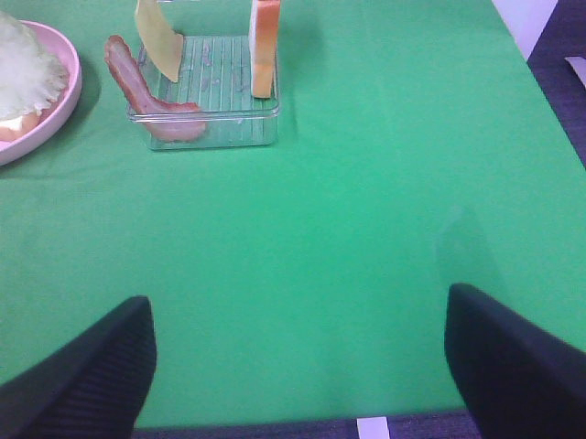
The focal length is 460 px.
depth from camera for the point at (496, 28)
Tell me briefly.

542 mm, roughly.

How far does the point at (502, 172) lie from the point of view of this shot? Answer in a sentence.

The point at (502, 172) sits about 423 mm away.

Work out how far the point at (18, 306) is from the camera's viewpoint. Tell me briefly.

Approximately 350 mm.

